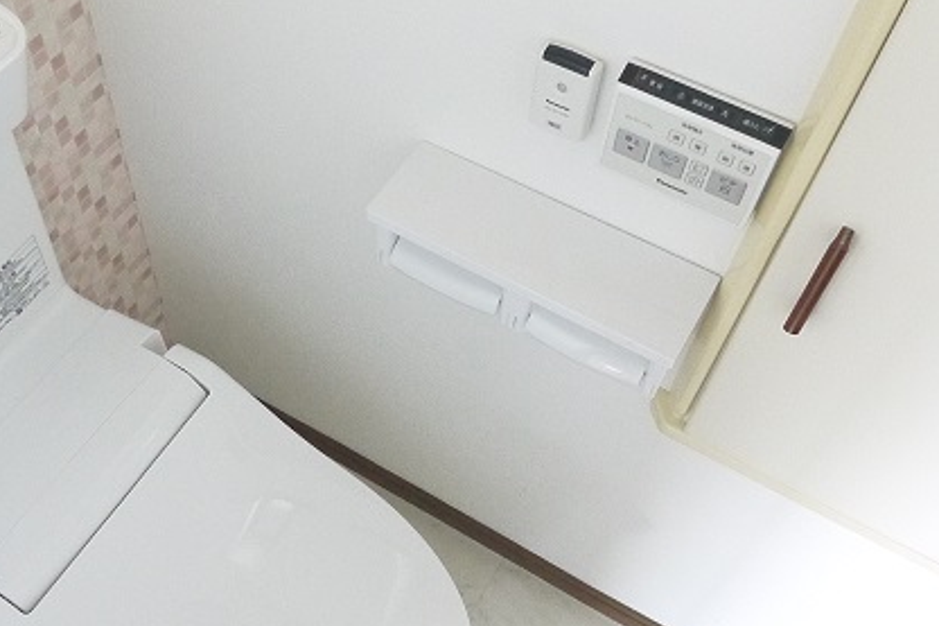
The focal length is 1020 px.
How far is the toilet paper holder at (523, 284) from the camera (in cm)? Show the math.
Edge pixels: (376, 195), (690, 340)
Actual size ~ 33.8 cm
Size in the image = sqrt((690 - 376)**2 + (340 - 195)**2) = 346 px
Distance = focal length * actual size / size in the image = 1020 * 33.8 / 346 = 99.6 cm
